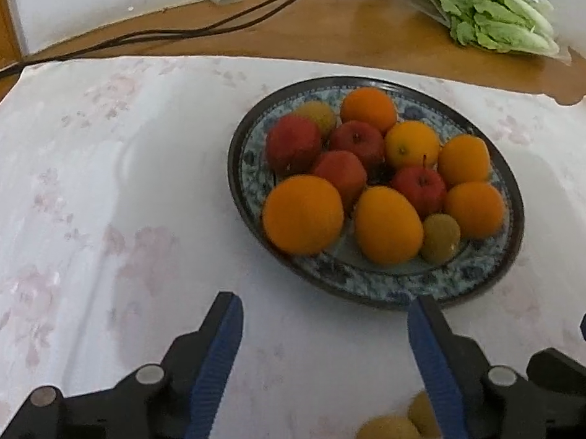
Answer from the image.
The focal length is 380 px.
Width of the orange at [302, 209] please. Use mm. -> About 35 mm.
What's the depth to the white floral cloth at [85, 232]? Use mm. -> Somewhere near 172 mm.
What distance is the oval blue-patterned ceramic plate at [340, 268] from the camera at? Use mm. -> Roughly 176 mm from the viewpoint.
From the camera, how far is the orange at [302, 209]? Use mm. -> The depth is 157 mm.
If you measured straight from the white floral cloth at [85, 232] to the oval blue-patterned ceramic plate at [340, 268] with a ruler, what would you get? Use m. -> 0.133 m or so.
